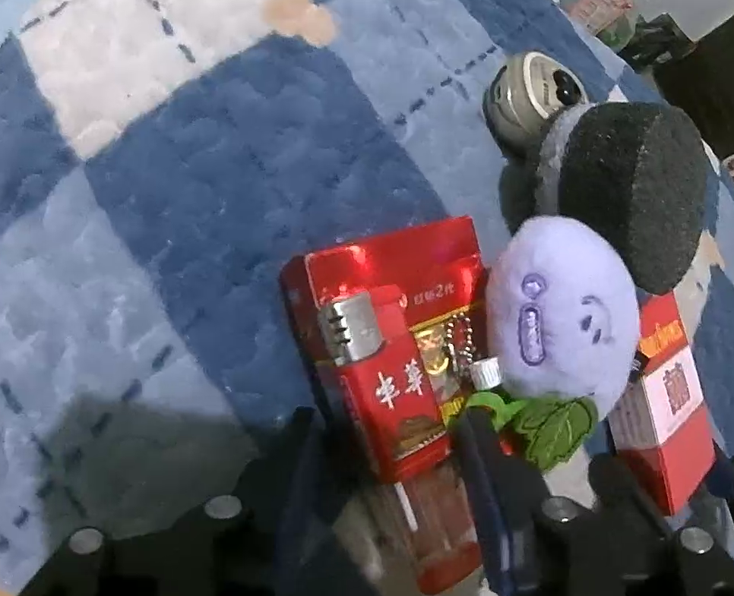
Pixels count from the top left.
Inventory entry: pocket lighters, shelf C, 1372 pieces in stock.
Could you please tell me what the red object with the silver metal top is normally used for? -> Making a flame
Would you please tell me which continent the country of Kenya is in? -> Kenya is in Africa.
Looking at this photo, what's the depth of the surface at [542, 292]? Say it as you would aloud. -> Twelve centimetres
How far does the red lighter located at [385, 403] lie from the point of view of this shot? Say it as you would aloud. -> Twelve centimetres
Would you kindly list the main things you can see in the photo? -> There is a lighter, a plush toy, red boxes, a dark grey spongy-looking object and a rounded grey object on a patterned quilt.
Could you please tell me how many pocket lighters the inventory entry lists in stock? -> 1372 pieces
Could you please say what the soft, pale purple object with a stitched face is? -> It is a small plush toy.
